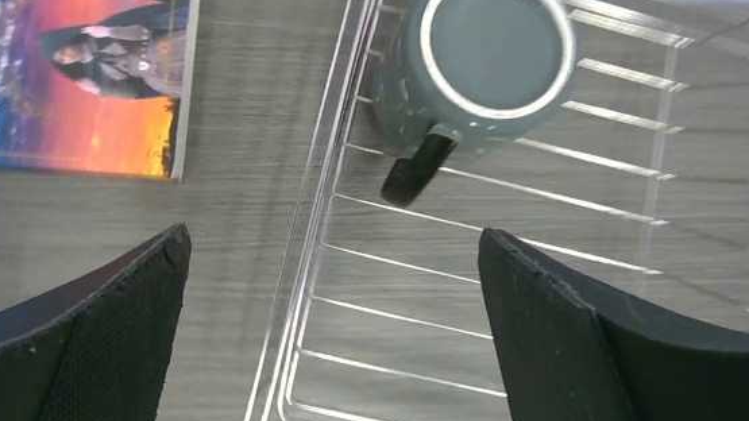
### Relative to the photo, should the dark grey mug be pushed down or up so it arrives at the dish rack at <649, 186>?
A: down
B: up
A

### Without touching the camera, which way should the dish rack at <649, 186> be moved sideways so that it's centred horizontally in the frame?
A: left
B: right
A

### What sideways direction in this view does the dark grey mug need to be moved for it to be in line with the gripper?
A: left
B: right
A

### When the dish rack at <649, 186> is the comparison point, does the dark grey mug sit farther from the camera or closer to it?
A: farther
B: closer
B

